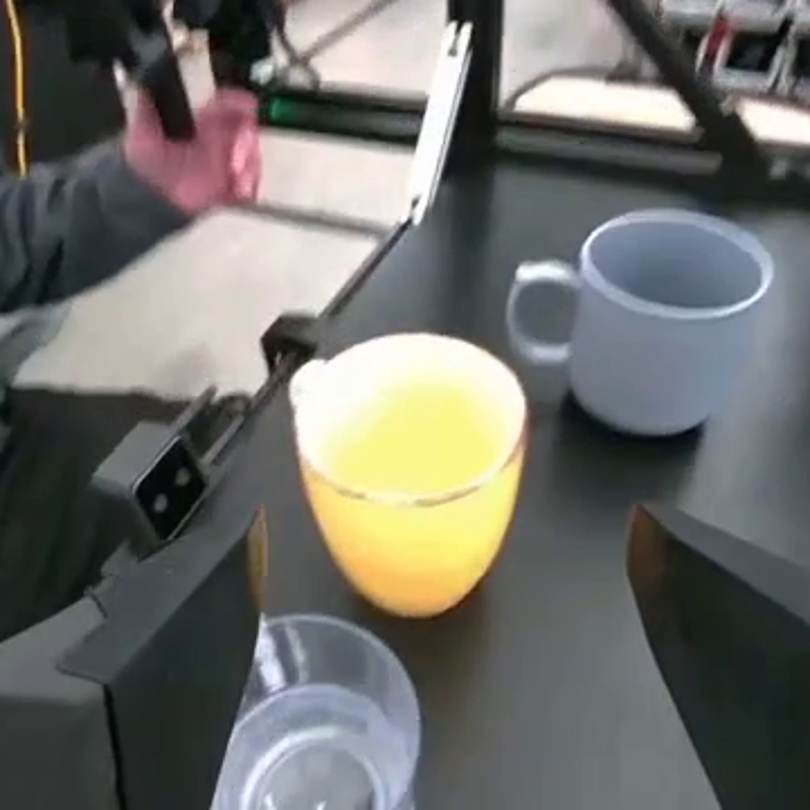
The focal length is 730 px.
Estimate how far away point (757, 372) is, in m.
0.413
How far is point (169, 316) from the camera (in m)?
1.837
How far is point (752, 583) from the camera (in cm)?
7.6
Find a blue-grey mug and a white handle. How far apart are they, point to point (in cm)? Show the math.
Blue-grey mug: at (669, 284), depth ≈ 37.8 cm
White handle: at (543, 352), depth ≈ 39.7 cm
Offset in the image plane ≈ 7.0 cm
Depth offset = 39.7 - 37.8 = 1.9 cm
Total distance = √(offset in the image plane² + depth offset²) = √(7.0² + 1.9²) = 7.3 cm
